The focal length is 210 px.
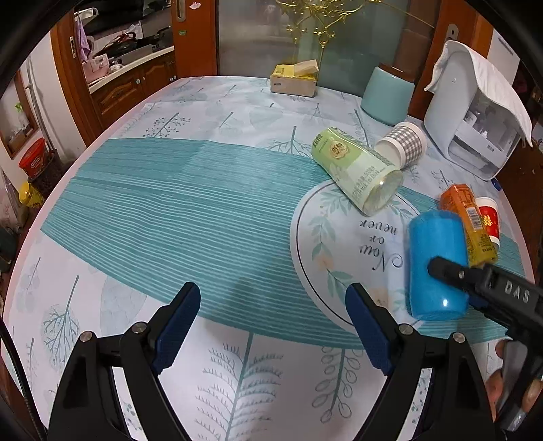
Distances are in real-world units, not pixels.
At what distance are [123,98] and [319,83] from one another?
1.219m

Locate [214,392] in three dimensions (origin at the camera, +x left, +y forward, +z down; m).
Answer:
(0.045, 0.126, 0.130)

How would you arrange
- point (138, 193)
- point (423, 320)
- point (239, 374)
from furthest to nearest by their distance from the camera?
point (138, 193)
point (423, 320)
point (239, 374)

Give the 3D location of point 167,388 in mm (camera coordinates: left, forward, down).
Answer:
(86, 121, 131)

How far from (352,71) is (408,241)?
529 millimetres

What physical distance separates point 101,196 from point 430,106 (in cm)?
72.4

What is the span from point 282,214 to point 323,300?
9.8cm

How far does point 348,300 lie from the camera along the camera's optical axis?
11.2cm

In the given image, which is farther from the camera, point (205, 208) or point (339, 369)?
point (205, 208)

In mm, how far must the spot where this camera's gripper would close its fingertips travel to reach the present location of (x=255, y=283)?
52

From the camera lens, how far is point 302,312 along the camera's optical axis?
168mm

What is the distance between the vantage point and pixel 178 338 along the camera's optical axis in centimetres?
8.1

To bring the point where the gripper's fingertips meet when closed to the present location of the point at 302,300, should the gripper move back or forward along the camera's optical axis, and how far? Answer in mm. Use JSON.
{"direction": "forward", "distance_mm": 43}

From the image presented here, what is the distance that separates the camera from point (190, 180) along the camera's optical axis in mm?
241

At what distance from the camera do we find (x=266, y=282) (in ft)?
0.594

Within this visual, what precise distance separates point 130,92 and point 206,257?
1.465 m

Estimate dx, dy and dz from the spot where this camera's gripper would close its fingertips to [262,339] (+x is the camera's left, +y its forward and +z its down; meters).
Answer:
(0.006, 0.023, 0.054)

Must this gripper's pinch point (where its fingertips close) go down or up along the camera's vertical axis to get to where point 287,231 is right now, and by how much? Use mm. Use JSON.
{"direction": "up", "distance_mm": 34}

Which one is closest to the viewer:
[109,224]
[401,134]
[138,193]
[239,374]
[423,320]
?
[239,374]

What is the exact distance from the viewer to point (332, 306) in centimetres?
17.2

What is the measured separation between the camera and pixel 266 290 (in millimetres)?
177

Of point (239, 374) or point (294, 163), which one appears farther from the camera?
point (294, 163)

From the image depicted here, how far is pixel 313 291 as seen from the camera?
0.586 feet

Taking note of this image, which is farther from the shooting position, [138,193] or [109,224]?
[138,193]

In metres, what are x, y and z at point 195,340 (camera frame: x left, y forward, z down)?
(0.062, 0.148, 0.091)

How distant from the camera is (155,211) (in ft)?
0.703

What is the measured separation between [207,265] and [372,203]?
0.605 feet
